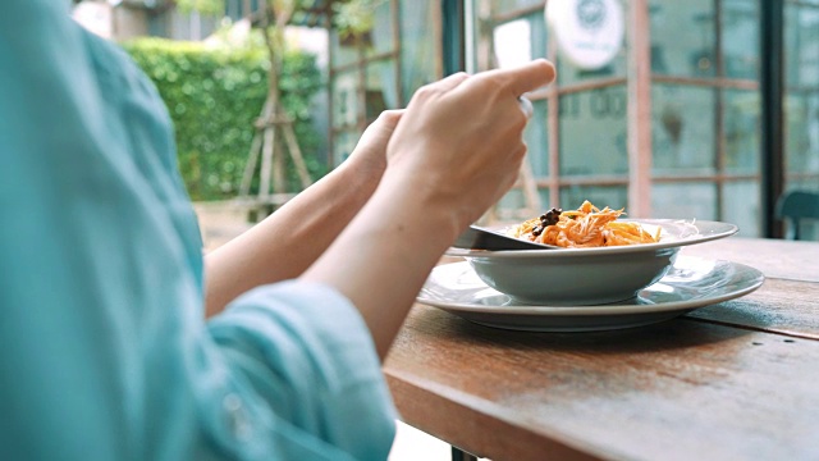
I need to know which of point (173, 311) and the white bowl at (590, 265) is farther from the camera.
The white bowl at (590, 265) is further.
How far does the camera sit from point (589, 295) (m)? Round it.
I'd say 0.86 metres.
How far is the pasta at (584, 228) from where the picture was taken (m)? Round it.
It's about 0.94 metres away.
What's the camera depth reading for point (319, 355) (m)? Round it.
That's 0.60 metres.
the depth at point (4, 164) (m)? Round it.
Its depth is about 0.54 metres.
how far point (589, 295) from the pasta at (584, 228)
(Unit: m) Round it.
About 0.09 metres, straight-line.
